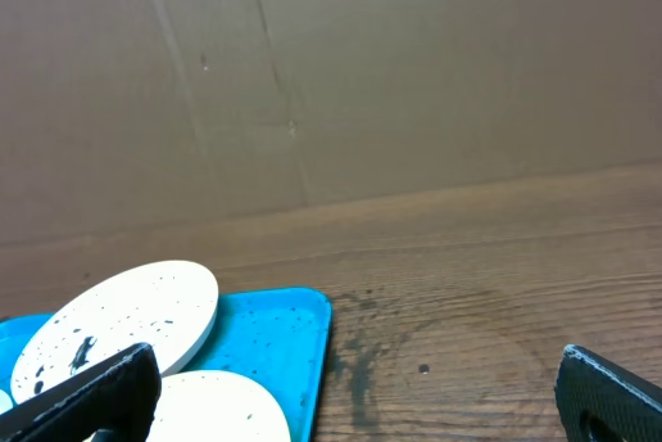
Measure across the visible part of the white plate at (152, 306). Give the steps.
Actual size: about 18.8 cm
Edge pixels: (27, 344), (216, 308)
Size in pixels = sqrt((216 - 27)^2 + (344 - 308)^2) = 192 px
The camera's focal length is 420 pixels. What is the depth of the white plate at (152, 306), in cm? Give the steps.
Distance from the camera = focal length * actual size / size in pixels = 420 * 18.8 / 192 = 41.1 cm
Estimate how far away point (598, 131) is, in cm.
56.1
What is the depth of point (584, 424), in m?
0.084
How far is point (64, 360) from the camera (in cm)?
38.7
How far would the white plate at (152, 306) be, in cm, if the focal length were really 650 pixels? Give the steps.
Distance from the camera = focal length * actual size / size in pixels = 650 * 18.8 / 192 = 63.6 cm
